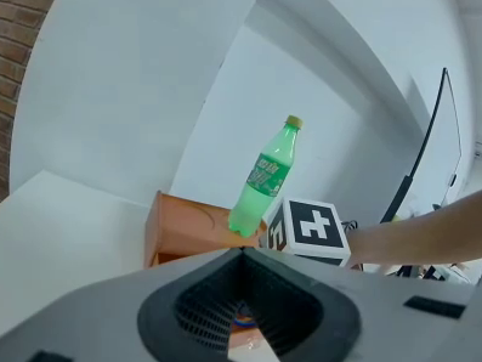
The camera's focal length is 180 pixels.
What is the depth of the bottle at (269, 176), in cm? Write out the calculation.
True size ≈ 5.7 cm
Edges: (253, 169), (282, 183)
Size in the image = √((282 - 253)² + (183 - 169)²) = 32 px
Depth = focal length × true size / size in the image = 180 × 5.7 / 32 = 32.1 cm
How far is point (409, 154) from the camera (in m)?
1.106
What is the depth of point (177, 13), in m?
0.300
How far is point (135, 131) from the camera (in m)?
0.346
